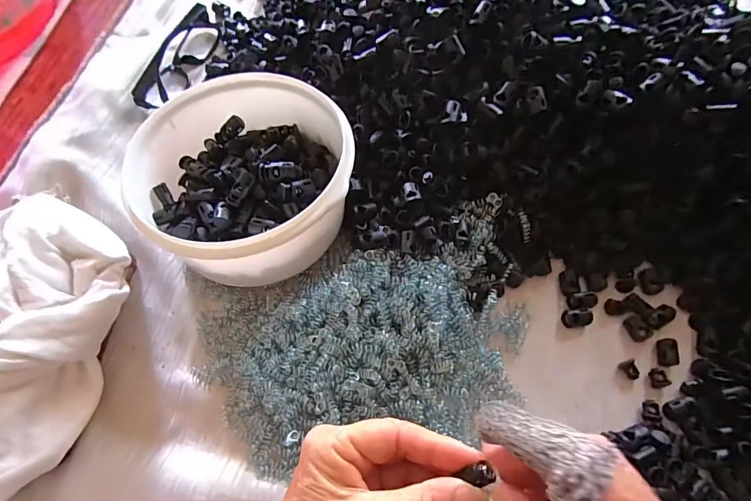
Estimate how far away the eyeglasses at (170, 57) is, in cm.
42.6
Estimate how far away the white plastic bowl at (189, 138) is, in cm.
32.8
